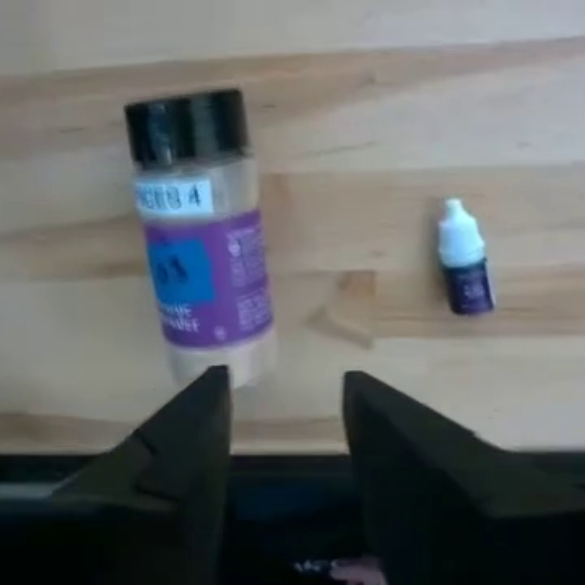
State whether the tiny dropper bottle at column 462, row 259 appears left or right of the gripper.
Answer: right
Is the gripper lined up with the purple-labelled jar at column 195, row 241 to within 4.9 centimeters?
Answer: yep
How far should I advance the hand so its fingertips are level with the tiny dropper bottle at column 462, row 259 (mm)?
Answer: around 109 millimeters
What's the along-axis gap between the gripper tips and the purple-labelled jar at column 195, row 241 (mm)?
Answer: around 85 millimeters
